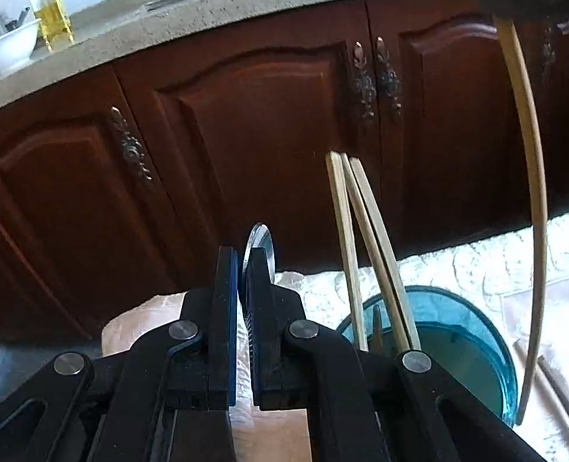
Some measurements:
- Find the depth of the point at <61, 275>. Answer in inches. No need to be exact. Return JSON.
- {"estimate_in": 28}
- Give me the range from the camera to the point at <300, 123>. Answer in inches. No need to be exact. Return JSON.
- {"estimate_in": 23}
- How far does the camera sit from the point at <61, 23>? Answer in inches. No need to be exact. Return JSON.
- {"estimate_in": 26}
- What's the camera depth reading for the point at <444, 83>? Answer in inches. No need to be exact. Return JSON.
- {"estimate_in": 22}
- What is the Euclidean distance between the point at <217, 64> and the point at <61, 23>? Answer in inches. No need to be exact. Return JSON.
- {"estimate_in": 21}
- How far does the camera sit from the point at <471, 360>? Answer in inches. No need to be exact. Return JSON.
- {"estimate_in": 8}
